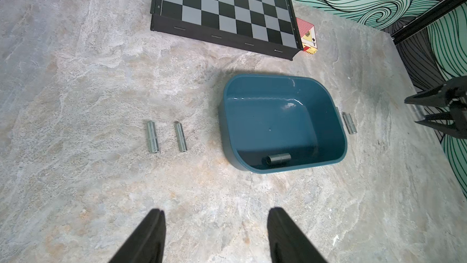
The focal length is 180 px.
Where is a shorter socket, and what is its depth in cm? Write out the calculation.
Position in the image: (181, 138)
Edge pixels: (177, 122), (184, 151)
Span in the image = √((184 − 177)² + (151 − 122)²) = 30 px
Physical span ≈ 4.8 cm
Distance from the camera = focal length × physical span / span in the image = 180 × 4.8 / 30 = 28.8 cm
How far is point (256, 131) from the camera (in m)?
0.366
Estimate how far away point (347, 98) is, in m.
0.491
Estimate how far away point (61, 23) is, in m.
0.322
